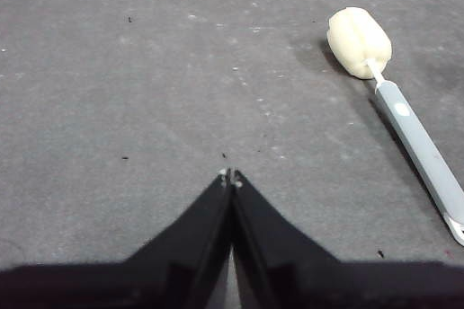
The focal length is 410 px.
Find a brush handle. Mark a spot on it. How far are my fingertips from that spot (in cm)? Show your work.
Where the fingertips would meet: pixel (230, 184), depth ≈ 13.3 cm
Brush handle: pixel (452, 202), depth ≈ 27.3 cm
Forward = object depth − fingertip depth = 27.3 − 13.3 = 14.0 cm
Right of the fingertips ≈ 14.8 cm
Down from the fingertips ≈ 4.0 cm
Distance = √(forward² + right² + down²) = √(14.0² + 14.8² + 4.0²) = 20.8 cm
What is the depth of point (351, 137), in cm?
34.2
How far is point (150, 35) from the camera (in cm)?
47.0
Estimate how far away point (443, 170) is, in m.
0.294
